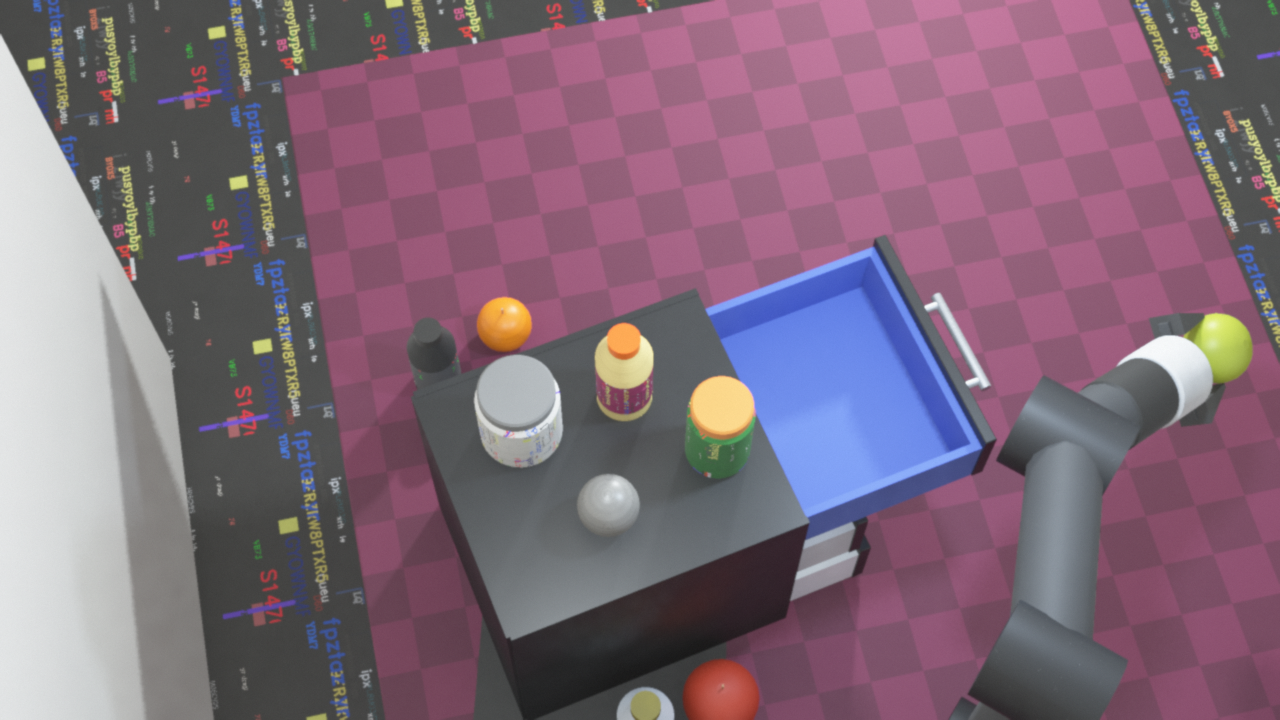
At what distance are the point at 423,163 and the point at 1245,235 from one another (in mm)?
1447

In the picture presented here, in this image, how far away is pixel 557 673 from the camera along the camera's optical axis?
177.7 cm

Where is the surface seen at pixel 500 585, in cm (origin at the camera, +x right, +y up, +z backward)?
(-12.7, -20.5, -165.2)

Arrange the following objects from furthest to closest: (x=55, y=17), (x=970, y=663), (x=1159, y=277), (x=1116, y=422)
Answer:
(x=55, y=17)
(x=1159, y=277)
(x=970, y=663)
(x=1116, y=422)

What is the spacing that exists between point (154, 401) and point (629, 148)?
2.825 feet

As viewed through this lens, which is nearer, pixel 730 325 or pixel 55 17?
pixel 730 325

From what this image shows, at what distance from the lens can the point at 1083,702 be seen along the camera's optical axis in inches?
57.16

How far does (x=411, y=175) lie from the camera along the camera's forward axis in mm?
2175

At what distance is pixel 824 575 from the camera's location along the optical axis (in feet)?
6.250

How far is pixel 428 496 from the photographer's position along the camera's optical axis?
78.59 inches

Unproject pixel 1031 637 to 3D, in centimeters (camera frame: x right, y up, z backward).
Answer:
(31.6, -22.4, -147.1)

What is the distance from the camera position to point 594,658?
5.849ft

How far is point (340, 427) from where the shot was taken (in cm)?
203.2

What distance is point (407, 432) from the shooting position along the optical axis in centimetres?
202.9

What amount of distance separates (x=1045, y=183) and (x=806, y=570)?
60.5 centimetres

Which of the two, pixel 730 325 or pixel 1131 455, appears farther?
pixel 1131 455

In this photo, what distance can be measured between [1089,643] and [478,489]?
1.863 ft

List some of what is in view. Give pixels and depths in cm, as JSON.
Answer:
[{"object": "ball", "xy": [608, 505], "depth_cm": 162.7}]
